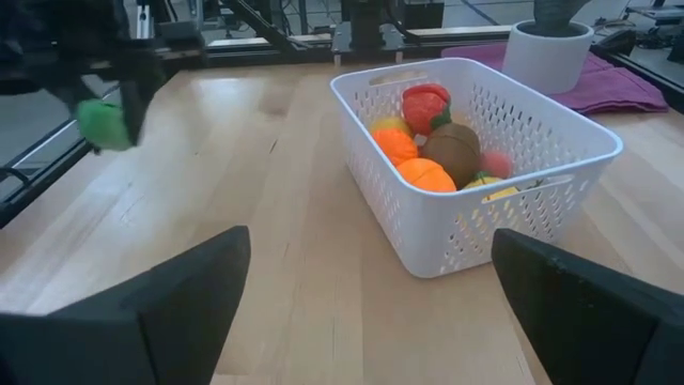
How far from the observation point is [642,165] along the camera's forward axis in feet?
1.10

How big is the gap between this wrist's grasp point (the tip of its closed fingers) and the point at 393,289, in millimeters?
142

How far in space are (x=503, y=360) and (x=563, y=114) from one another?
17.5cm

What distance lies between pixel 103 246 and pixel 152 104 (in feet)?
1.01

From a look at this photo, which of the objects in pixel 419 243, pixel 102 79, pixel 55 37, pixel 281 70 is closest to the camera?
pixel 419 243

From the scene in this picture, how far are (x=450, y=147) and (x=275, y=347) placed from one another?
0.654 feet

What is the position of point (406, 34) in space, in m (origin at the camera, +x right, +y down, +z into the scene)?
(0.120, -0.282, 0.628)

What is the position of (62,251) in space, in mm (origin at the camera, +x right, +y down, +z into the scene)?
(-231, 51, 286)

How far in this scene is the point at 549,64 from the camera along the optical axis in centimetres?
43.5

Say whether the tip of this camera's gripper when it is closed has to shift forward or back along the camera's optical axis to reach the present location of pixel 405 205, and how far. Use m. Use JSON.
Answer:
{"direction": "forward", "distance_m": 0.102}

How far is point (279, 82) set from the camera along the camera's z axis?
1.815 feet

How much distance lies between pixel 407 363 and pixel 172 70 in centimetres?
63.7

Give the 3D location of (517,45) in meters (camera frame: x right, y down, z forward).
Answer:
(0.233, -0.190, 0.453)

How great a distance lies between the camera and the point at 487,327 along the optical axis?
0.21 m

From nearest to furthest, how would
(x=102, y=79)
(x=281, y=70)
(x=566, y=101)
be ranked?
(x=102, y=79) → (x=566, y=101) → (x=281, y=70)

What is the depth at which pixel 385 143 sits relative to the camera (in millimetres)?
296

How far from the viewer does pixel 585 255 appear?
0.826 ft

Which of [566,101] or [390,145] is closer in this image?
[390,145]

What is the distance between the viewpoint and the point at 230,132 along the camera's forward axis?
0.44 meters

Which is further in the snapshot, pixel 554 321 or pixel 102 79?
pixel 102 79

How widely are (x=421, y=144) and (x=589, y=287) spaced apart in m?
0.27

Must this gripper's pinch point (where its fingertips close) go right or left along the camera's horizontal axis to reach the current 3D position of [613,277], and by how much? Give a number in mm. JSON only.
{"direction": "right", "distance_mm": 44}

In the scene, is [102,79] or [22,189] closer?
[102,79]

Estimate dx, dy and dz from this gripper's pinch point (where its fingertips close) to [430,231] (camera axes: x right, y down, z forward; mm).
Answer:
(44, 6, 101)

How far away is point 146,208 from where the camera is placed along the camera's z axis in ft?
1.07

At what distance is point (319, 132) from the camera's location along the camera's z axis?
1.391 feet

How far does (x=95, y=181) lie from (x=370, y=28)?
46.3cm
